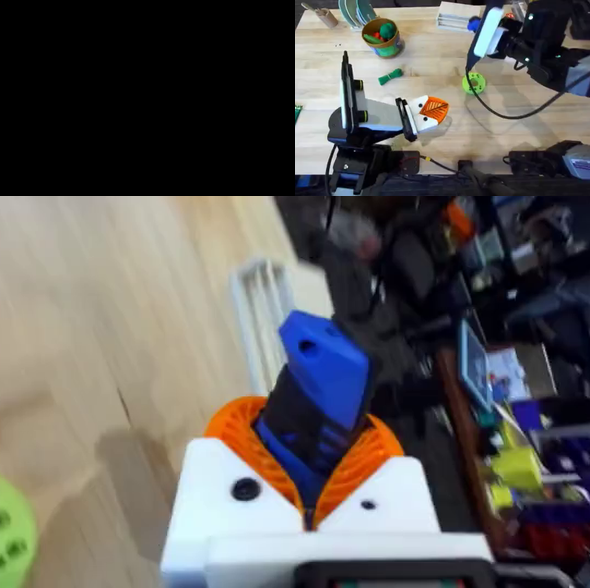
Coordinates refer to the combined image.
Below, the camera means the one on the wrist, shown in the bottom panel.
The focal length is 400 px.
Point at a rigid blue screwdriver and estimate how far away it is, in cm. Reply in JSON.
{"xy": [315, 408], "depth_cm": 16.2}
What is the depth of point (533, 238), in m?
3.241
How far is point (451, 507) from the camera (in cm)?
304.8
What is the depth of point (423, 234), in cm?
218.9
